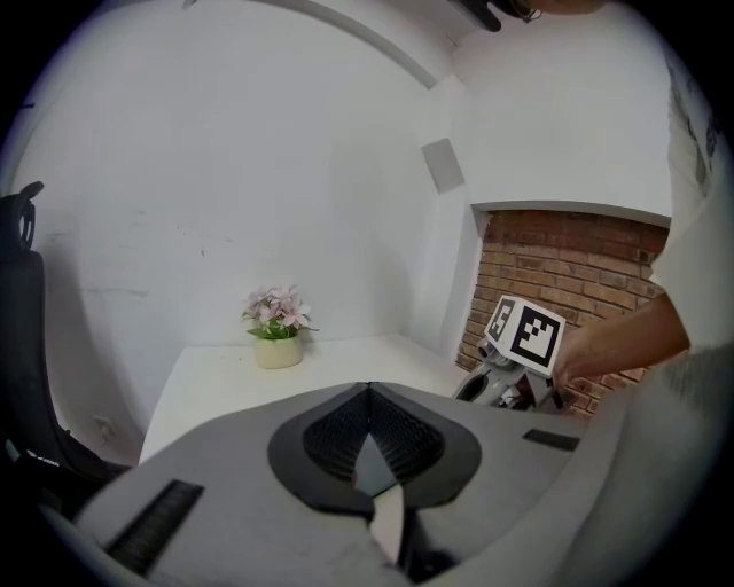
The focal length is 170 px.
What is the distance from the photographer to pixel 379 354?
57.6 cm

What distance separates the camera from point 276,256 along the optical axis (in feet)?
1.528

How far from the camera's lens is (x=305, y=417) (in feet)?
0.192

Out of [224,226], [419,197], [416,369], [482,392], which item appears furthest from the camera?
[419,197]

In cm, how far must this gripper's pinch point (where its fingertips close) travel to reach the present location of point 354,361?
43.1

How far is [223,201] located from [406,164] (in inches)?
28.20

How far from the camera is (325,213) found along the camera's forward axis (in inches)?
20.41

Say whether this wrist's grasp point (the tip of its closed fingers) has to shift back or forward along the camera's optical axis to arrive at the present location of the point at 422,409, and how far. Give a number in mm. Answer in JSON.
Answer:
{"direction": "back", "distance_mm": 42}

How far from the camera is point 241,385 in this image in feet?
0.986

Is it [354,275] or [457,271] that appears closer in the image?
[354,275]

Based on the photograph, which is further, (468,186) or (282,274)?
(468,186)

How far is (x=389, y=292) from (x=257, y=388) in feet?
1.900

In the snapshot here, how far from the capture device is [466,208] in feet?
2.289

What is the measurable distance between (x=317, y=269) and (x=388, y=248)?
1.002 feet

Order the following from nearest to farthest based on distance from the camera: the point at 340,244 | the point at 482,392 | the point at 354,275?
1. the point at 482,392
2. the point at 340,244
3. the point at 354,275

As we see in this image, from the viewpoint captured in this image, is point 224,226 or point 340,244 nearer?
point 224,226

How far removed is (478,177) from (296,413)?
101.4cm

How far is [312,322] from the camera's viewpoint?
22.42 inches

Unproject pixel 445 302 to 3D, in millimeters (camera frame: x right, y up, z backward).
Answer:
(349, -38, -750)

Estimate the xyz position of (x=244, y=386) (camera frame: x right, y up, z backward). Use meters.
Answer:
(-0.270, -0.203, -0.301)

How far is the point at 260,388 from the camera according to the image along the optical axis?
0.314m

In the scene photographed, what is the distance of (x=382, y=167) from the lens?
1.951 ft

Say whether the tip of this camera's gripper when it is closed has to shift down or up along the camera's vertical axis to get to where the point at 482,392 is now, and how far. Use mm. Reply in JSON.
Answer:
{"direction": "down", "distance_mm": 68}

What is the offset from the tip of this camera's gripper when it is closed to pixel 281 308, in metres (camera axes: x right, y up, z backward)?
(-0.216, 0.017, -0.275)

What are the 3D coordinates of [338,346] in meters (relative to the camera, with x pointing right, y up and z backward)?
(-0.106, -0.187, -0.586)

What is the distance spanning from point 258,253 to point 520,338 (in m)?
0.574

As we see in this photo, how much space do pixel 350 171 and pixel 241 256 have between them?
451mm
